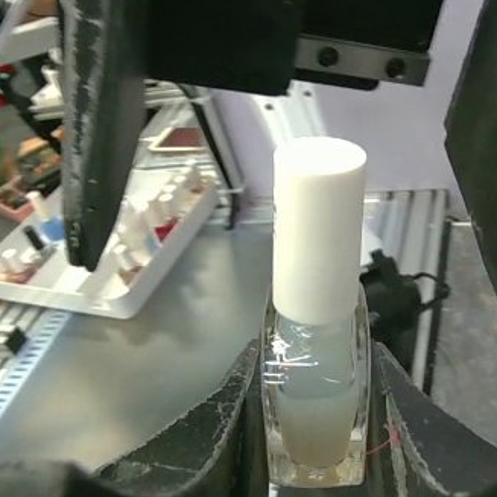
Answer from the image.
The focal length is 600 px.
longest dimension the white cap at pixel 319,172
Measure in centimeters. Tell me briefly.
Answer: The overall length of the white cap at pixel 319,172 works out to 3.2 centimeters.
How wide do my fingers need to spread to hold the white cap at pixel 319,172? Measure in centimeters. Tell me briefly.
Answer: The white cap at pixel 319,172 is approximately 1.4 centimeters in width.
